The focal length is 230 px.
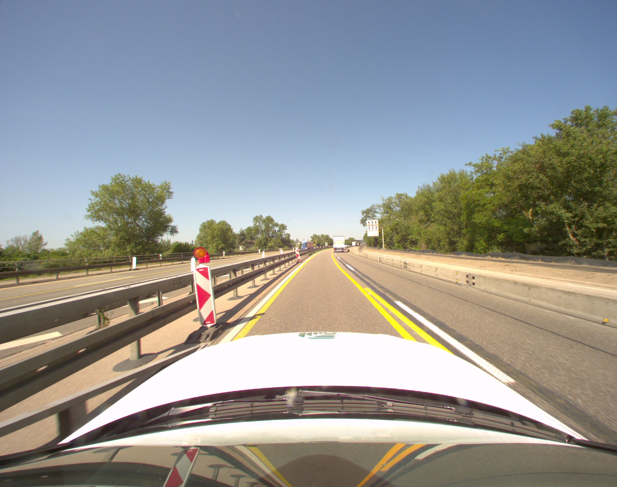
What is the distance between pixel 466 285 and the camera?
7.96 metres

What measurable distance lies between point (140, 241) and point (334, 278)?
30959 millimetres

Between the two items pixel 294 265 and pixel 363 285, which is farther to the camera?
pixel 294 265

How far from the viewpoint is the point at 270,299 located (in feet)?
21.8

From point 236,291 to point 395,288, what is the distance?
17.2 ft

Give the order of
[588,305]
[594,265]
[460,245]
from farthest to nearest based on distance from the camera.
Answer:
[460,245], [594,265], [588,305]

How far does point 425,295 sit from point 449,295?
68 centimetres

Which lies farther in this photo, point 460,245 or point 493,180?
point 460,245

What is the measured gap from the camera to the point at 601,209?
38.7 feet

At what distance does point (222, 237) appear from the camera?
55.7 m

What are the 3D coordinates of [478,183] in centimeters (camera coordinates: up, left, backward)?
(546, -1581, -2125)

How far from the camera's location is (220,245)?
54656 millimetres

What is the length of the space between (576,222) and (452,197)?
14891 millimetres

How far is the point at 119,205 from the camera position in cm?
3162

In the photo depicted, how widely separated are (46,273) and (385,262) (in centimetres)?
2308

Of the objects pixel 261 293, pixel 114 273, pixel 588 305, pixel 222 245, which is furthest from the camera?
pixel 222 245

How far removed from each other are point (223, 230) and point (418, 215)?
166 ft

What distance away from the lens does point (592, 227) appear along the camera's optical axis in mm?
12638

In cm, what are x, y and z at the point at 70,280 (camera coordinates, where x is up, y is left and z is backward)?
(-239, 1533, -1560)

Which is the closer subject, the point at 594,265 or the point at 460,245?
the point at 594,265

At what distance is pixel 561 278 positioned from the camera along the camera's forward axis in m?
8.89

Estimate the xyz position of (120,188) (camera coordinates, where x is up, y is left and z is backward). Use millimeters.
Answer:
(6481, 22583, -28896)

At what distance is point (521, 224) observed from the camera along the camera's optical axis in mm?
18700
